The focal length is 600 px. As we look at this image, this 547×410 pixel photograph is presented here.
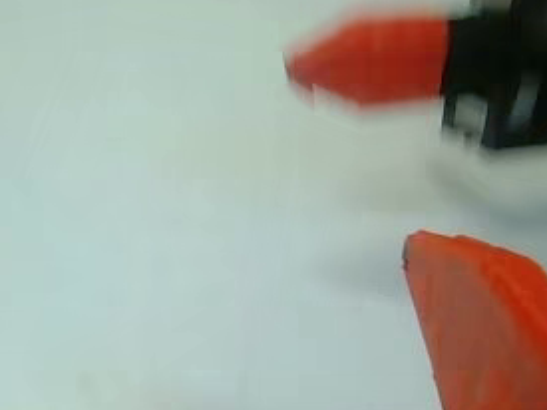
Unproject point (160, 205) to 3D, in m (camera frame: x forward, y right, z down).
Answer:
(0.269, -0.051, 0.000)

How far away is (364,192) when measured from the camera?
290mm

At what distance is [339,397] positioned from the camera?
0.652ft

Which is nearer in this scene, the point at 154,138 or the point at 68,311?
the point at 68,311

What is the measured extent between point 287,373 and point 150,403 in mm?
49

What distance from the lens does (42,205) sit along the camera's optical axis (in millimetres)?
263

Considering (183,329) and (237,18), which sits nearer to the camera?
(183,329)

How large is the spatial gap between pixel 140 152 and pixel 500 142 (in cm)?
16.1

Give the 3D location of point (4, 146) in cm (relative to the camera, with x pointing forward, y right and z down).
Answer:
(29.7, -13.6, -3.0)

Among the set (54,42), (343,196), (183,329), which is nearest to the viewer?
(183,329)

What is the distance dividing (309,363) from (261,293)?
0.036 m

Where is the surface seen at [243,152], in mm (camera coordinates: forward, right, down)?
(307, -15, -26)

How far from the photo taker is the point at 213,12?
438mm

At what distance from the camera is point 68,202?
10.46 inches

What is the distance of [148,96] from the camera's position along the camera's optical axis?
1.124 feet

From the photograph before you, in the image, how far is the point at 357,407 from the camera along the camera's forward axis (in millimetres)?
196

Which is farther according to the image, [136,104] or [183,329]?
[136,104]

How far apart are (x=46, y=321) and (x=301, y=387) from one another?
0.096 m

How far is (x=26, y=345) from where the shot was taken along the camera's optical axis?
20.1 centimetres

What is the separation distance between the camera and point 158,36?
40.2cm

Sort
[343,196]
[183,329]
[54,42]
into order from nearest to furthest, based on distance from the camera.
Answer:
1. [183,329]
2. [343,196]
3. [54,42]

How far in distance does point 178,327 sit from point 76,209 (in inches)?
3.28

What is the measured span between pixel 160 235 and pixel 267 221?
0.048 metres
